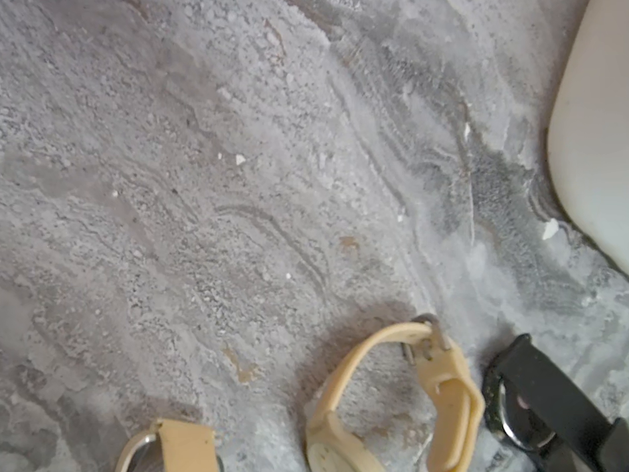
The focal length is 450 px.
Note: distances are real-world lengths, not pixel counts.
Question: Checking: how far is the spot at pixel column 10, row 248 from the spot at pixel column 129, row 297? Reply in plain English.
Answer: Best guess: 3.7 cm.

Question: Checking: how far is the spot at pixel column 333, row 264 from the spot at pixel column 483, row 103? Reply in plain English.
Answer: Best guess: 10.6 cm.

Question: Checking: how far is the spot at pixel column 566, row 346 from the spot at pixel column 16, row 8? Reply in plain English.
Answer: Best guess: 25.5 cm.

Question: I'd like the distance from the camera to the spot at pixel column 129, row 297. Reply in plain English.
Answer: Looks like 12.6 cm.

